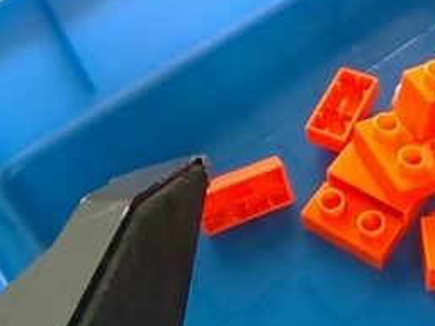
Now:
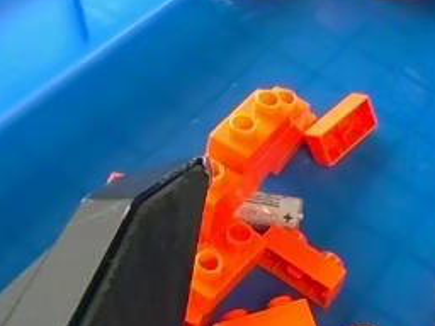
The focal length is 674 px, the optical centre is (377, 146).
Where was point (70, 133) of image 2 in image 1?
[311, 34]
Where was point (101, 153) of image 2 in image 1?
[335, 54]
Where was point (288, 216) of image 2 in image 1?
out of view
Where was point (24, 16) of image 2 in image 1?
out of view
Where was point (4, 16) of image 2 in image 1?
out of view
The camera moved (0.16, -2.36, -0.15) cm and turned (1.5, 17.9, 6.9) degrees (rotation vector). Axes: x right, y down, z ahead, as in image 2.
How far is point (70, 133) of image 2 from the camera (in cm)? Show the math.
Same point in image 1: (311, 34)
Lens distortion: small
With the camera's turn undone = (311, 34) rotated by (-1.5, -17.9, -6.9) degrees = (72, 66)
Disparity in y = 66 − 133 = -67 px
Pixels from centre = 66 − 146 = -80 px
Depth = (focal length × move down − pixels from centre × move ahead) / disparity = (674 × (-2.36) − (-80) × (-0.15)) / (-67) = (-1590.64 − 12) / (-67) = -1602.64 / (-67) = 23.9 cm
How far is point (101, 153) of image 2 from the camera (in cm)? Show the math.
Same point in image 1: (335, 54)
Lens distortion: small
With the camera's turn undone = (335, 54) rotated by (-1.5, -17.9, -6.9) degrees = (102, 85)
Disparity in y = 85 − 153 = -68 px
Pixels from centre = 85 − 146 = -61 px
Depth = (focal length × move down − pixels from centre × move ahead) / disparity = (674 × (-2.36) − (-61) × (-0.15)) / (-68) = (-1590.64 − 9.15) / (-68) = -1599.79 / (-68) = 23.5 cm
